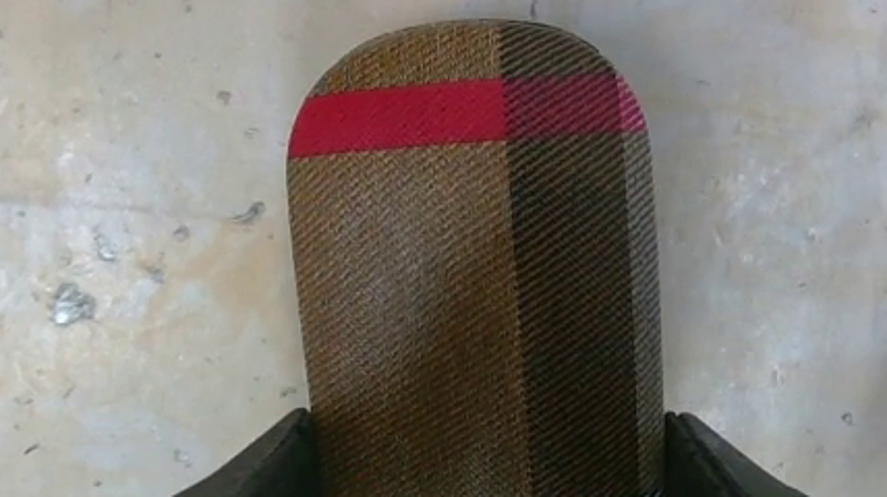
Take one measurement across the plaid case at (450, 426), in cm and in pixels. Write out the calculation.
Actual size ≈ 5.8 cm
Edge pixels: (318, 436), (661, 412)
Size in pixels = √((661 − 318)² + (436 − 412)²) = 344 px
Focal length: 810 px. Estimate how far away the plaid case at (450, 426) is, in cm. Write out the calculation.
Depth = focal length × actual size ÷ size in pixels = 810 × 5.8 ÷ 344 = 13.7 cm
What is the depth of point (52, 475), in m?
0.176
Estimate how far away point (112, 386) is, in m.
0.171
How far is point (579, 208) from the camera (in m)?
0.126
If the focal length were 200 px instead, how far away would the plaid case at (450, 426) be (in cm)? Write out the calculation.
Depth = focal length × actual size ÷ size in pixels = 200 × 5.8 ÷ 344 = 3.4 cm
